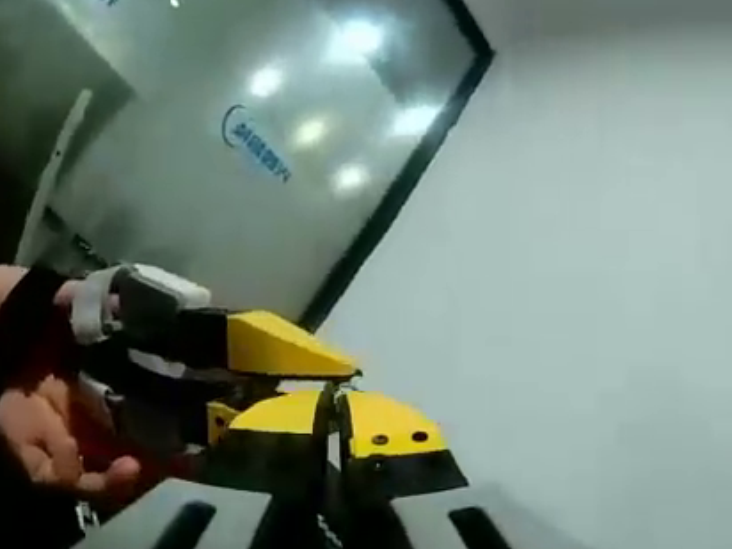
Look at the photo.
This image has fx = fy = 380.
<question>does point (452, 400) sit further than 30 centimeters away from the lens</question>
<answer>Yes</answer>
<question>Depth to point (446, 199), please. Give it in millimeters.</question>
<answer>1060 millimeters</answer>
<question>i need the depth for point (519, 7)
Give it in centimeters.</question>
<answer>108.4 centimeters</answer>
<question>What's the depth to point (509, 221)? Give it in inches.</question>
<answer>34.7 inches</answer>
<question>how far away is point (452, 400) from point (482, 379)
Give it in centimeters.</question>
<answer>7.5 centimeters</answer>
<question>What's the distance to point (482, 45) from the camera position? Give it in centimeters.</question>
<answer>131.0 centimeters</answer>
